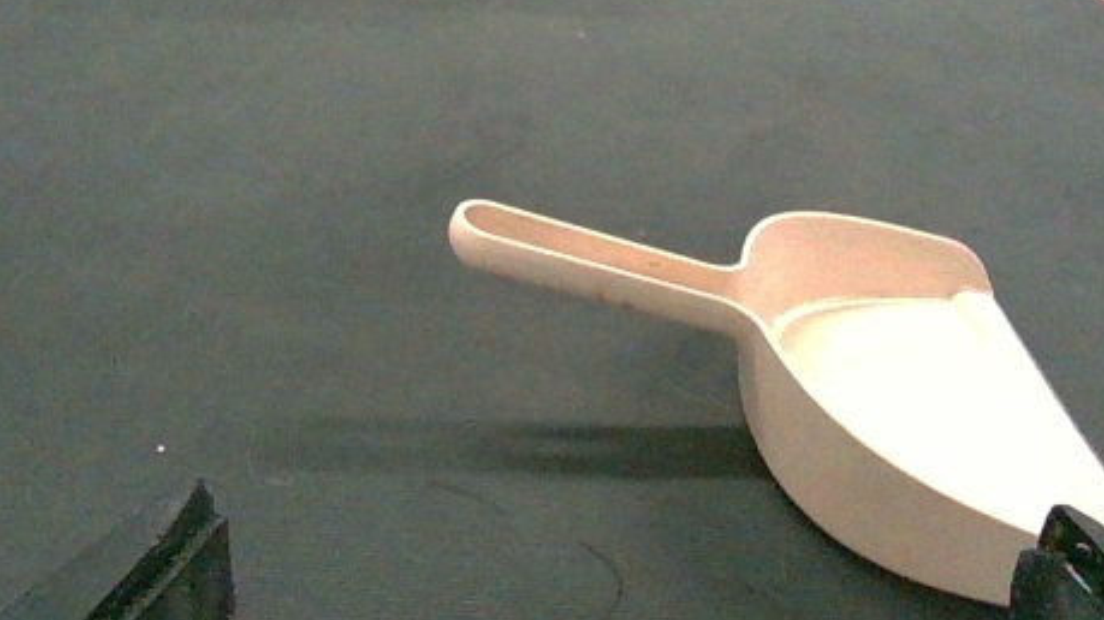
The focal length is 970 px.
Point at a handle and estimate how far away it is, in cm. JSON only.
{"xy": [503, 241], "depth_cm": 37.4}
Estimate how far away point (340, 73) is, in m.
0.83
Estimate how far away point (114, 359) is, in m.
0.46
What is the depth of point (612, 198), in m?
0.65
